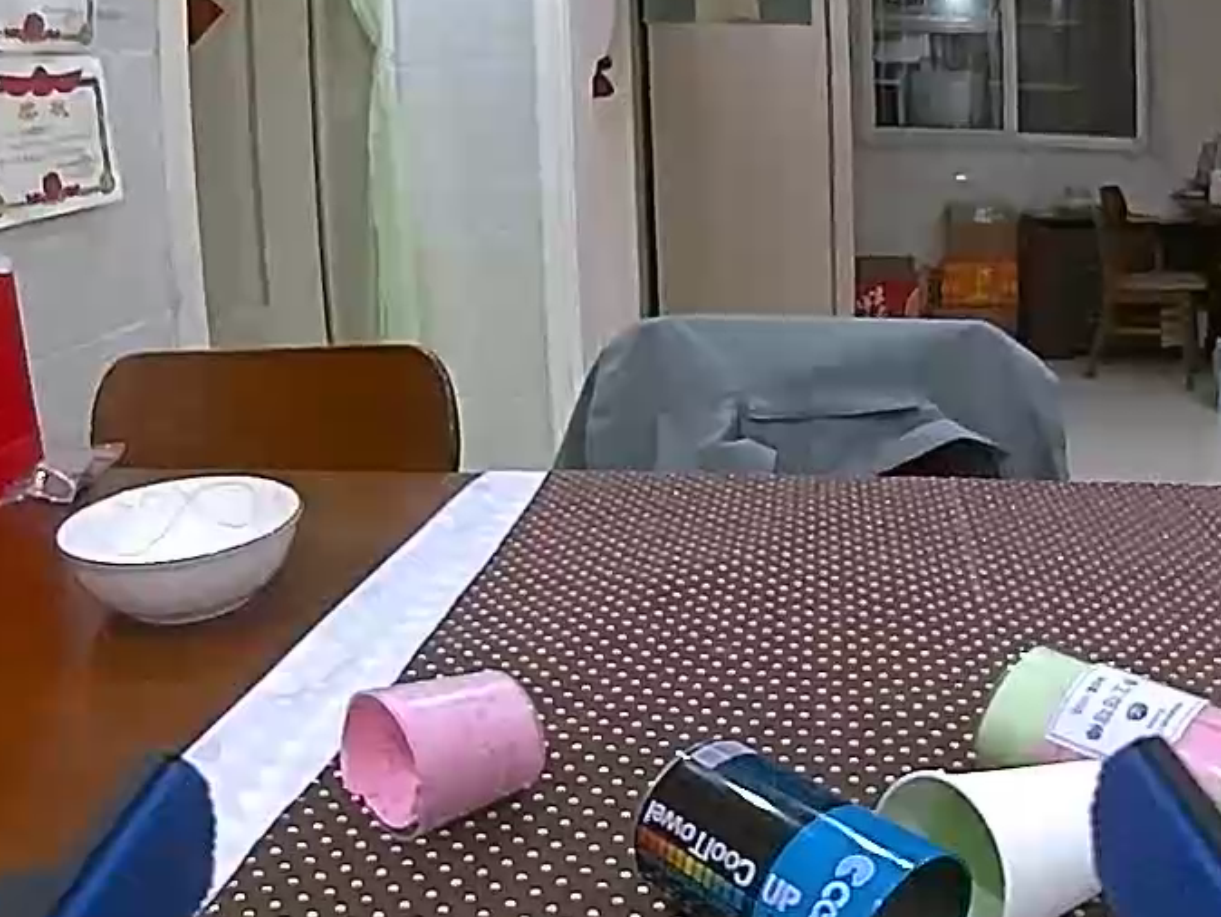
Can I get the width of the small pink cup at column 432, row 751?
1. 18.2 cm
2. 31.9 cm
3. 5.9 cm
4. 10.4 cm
3
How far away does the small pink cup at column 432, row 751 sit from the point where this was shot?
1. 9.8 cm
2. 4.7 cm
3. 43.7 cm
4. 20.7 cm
3
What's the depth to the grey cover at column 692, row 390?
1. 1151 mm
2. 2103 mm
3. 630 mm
1
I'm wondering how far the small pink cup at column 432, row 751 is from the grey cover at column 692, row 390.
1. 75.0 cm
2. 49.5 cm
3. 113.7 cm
1
